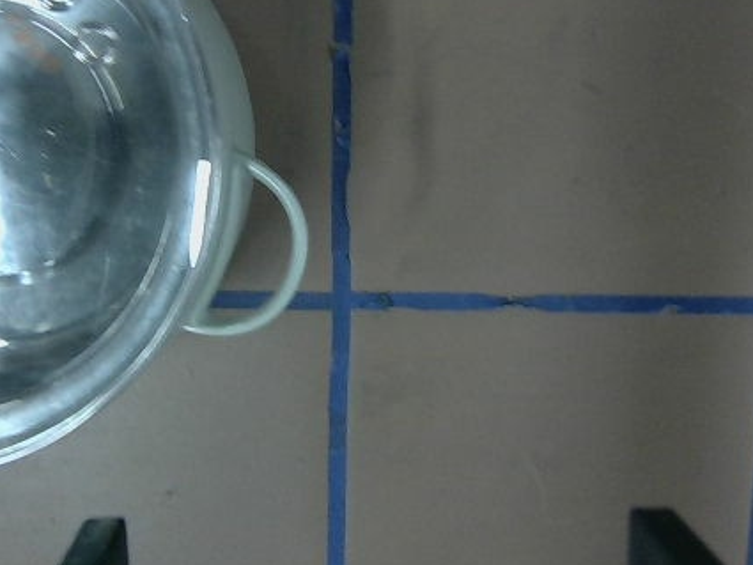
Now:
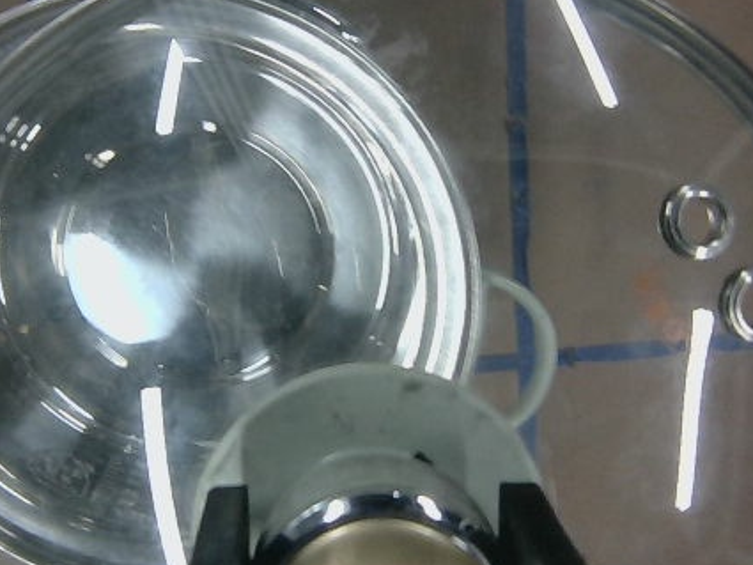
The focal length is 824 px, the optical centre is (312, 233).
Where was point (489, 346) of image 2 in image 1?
[307, 283]
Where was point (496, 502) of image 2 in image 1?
moved
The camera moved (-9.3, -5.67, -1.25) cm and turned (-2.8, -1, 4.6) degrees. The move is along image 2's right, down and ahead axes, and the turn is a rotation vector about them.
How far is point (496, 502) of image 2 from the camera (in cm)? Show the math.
In image 1: it moved, so can't triangulate
Depth ~ 15.3 cm
